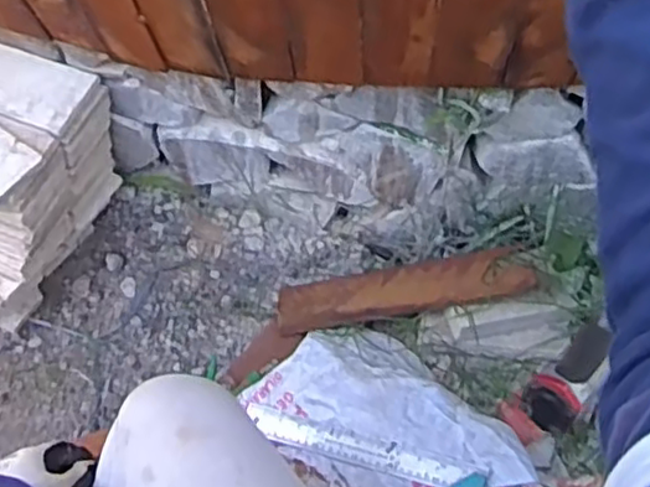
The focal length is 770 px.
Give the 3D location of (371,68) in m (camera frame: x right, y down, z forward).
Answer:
(0.052, -0.195, 0.865)

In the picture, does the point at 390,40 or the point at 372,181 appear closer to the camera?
the point at 390,40

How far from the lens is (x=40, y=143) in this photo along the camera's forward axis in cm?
94.8

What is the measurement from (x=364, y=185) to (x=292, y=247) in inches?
6.34

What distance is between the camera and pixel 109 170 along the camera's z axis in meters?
1.114

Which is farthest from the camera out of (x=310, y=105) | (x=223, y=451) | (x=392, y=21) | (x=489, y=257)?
(x=489, y=257)

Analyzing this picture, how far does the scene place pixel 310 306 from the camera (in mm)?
1078

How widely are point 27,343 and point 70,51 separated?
0.410 metres

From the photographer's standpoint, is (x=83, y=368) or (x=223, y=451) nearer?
(x=223, y=451)

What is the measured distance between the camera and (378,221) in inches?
45.11

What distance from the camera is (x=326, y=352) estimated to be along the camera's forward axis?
989 mm

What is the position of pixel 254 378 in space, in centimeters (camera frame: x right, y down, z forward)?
(-9.2, 17.7, 100.9)

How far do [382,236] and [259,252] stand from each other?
0.185 meters

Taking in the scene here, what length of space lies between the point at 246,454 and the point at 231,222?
57.2 centimetres

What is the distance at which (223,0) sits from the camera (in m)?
0.789

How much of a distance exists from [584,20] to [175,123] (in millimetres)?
724

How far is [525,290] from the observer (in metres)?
1.000

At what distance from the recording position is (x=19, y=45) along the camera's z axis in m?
1.029

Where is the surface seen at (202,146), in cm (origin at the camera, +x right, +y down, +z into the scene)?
(-16.9, -13.4, 107.9)

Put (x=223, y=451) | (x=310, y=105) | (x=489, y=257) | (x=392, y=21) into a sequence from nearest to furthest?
(x=223, y=451)
(x=392, y=21)
(x=310, y=105)
(x=489, y=257)

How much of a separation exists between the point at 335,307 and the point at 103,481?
0.456 meters

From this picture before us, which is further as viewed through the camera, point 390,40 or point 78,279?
point 78,279

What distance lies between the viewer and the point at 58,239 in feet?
3.522
